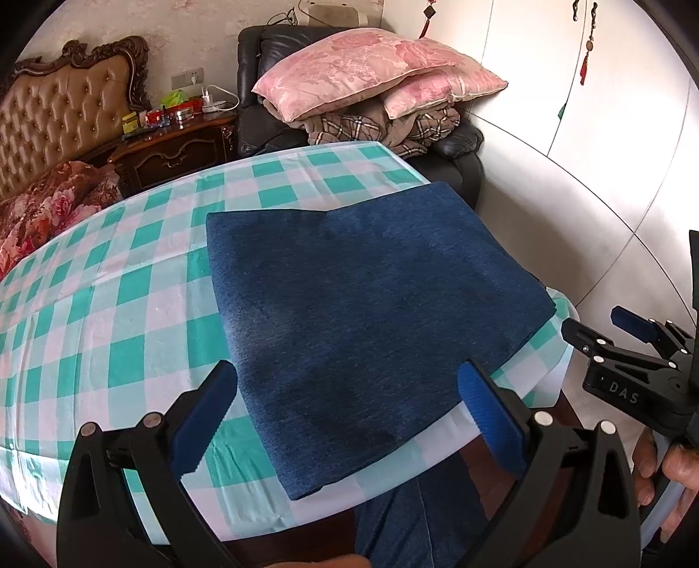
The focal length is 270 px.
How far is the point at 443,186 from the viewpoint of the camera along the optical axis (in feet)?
1.044

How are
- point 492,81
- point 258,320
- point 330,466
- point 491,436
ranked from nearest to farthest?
point 491,436 < point 330,466 < point 258,320 < point 492,81

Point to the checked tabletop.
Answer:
[109, 306]

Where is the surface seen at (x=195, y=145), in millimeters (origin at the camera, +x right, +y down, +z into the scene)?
(-618, -574, 852)

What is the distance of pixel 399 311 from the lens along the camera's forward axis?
0.777ft

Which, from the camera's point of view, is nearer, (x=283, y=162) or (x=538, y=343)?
(x=538, y=343)

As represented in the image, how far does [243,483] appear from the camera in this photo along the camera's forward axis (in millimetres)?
161

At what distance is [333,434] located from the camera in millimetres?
163

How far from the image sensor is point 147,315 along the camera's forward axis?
25.0 cm

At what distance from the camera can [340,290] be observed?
9.79 inches

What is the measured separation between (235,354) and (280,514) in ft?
0.452

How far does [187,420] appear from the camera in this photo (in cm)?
6.6

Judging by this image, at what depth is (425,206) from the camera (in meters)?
0.307

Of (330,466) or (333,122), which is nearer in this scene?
(330,466)

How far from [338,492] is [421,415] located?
88 mm

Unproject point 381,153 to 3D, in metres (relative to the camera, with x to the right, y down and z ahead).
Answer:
(0.070, -0.286, 0.523)

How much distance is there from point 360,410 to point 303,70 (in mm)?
853

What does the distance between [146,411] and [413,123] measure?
959 millimetres
